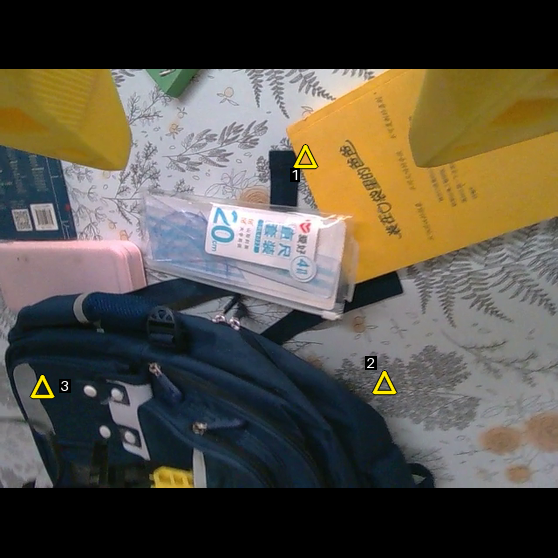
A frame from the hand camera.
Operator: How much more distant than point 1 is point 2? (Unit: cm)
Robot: about 5.3 centimetres
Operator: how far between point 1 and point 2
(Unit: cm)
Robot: about 22.3 centimetres
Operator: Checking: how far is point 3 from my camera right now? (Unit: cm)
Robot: about 37.1 centimetres
